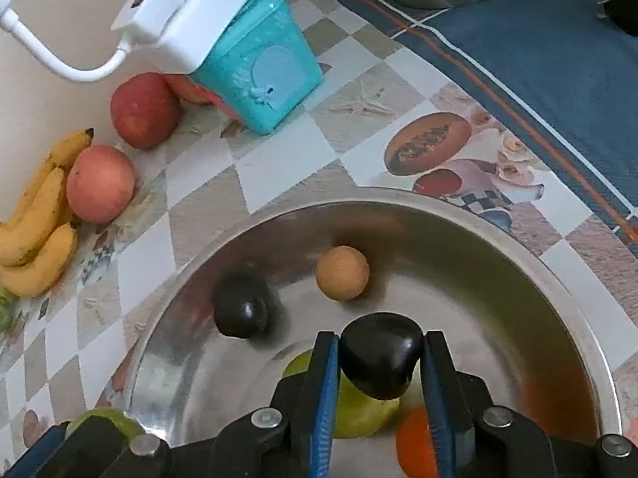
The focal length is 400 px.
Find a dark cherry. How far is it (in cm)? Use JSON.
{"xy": [382, 344], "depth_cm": 10.9}
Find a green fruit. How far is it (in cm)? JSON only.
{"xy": [361, 414], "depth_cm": 13.7}
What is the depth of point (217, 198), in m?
0.26
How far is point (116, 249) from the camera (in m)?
0.29
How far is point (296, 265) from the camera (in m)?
0.20
